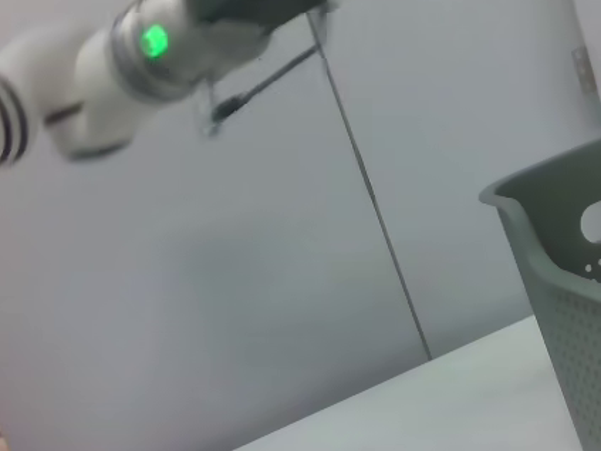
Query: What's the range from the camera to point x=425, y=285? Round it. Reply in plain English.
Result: Point x=425, y=285 appears at a camera distance of 0.87 m.
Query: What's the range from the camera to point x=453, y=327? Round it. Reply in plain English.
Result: Point x=453, y=327 appears at a camera distance of 0.88 m.
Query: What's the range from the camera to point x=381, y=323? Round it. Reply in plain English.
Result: Point x=381, y=323 appears at a camera distance of 0.86 m.
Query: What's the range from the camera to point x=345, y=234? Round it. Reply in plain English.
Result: Point x=345, y=234 appears at a camera distance of 0.85 m.
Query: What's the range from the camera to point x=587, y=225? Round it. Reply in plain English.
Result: Point x=587, y=225 appears at a camera distance of 0.90 m.
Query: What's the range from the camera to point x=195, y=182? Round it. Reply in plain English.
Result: Point x=195, y=182 appears at a camera distance of 0.81 m.
